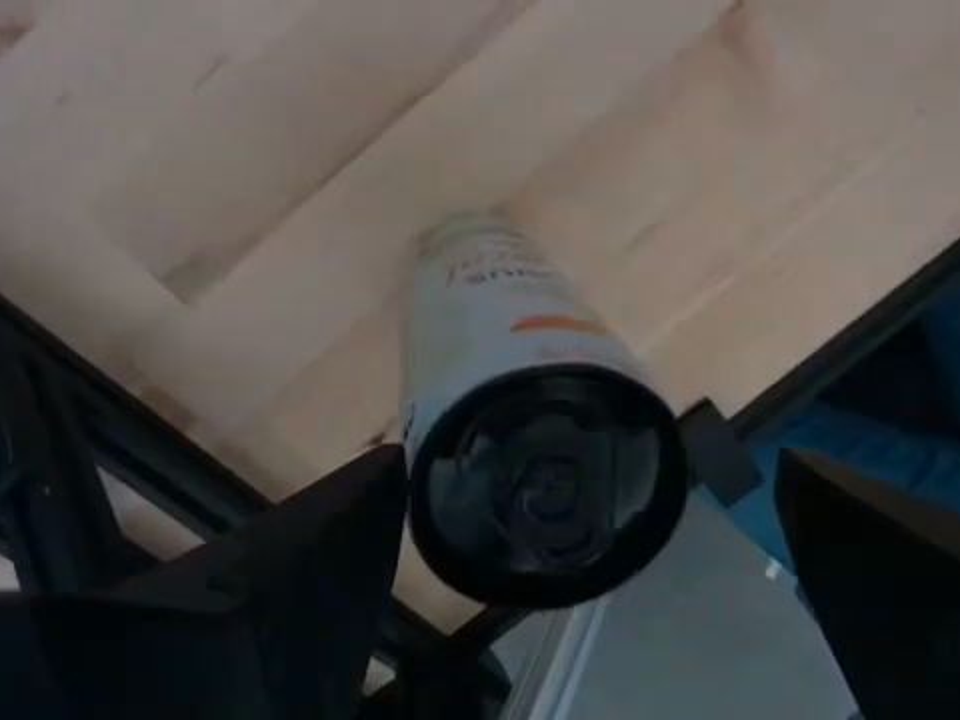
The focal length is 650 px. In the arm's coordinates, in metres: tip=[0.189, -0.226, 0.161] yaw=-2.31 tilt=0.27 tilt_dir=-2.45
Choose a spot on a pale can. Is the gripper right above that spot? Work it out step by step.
Pale can: pixel (511, 381)
Where the gripper would land: (579, 440)
Gap right in the image ≈ -0.012 m
Gap up in the image ≈ 0.013 m
Image right, in the arm's axes = (cos(yaw), sin(yaw)) = (cos(-2.31), sin(-2.31)) = (-0.674, -0.739)
Image up, in the arm's axes = (-sin(yaw), cos(yaw)) = (0.739, -0.674)
Move = gap right × image right + gap up × image up = -0.012 × (-0.674, -0.739) + 0.013 × (0.739, -0.674) = (0.018, 0.000) m
Goal = tip + move = (0.189, -0.226) + (0.018, 0.000) = (0.207, -0.226) m
Distance to move = √(0.018² + 0.000²) = 0.018 m
Lined up (within 0.02 m)? 0.018 < 0.02, so yes
